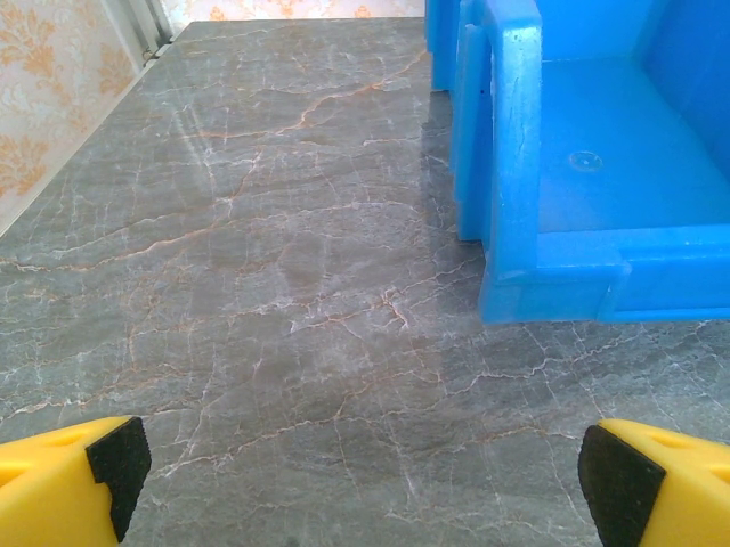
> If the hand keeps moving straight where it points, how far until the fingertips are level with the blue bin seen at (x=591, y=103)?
About 22.8 cm.
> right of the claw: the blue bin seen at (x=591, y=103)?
yes
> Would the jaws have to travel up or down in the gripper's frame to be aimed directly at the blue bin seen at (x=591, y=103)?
Up.
